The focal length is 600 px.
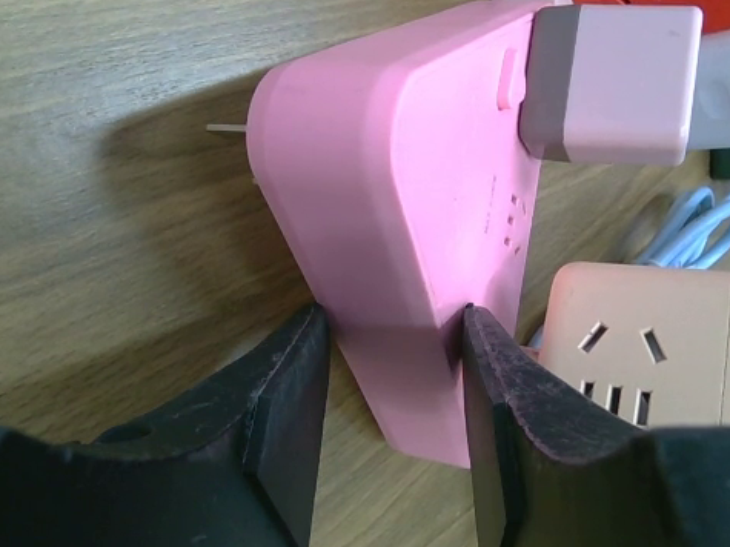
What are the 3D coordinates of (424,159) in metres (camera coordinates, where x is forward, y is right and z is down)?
(0.113, 0.011, -0.022)

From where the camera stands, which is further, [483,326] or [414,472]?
[414,472]

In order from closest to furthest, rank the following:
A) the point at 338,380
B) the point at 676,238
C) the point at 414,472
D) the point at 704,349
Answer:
the point at 704,349 < the point at 338,380 < the point at 414,472 < the point at 676,238

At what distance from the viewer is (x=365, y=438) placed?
0.197 metres

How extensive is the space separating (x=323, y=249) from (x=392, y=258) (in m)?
0.015

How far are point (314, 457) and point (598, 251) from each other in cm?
20.3

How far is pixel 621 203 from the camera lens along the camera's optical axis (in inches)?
11.51

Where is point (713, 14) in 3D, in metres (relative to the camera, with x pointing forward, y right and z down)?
(0.179, 0.112, -0.083)

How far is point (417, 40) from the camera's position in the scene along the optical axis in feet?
0.424

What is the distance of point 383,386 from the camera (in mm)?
161

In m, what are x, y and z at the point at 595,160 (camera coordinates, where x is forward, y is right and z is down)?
(0.169, 0.067, -0.033)

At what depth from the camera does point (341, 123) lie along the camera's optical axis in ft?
0.337

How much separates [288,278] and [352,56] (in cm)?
7.8

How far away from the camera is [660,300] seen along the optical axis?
0.498 ft

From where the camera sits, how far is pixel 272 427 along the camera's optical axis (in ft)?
0.297

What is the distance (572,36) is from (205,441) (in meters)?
0.147

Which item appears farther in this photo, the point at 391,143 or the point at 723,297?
the point at 723,297

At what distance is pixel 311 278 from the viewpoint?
13.4 cm

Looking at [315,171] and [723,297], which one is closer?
[315,171]

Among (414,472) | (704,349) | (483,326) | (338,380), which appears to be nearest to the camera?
(483,326)

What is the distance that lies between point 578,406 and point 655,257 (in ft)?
0.696

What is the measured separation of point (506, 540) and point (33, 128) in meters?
0.123

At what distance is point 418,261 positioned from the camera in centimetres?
11.9
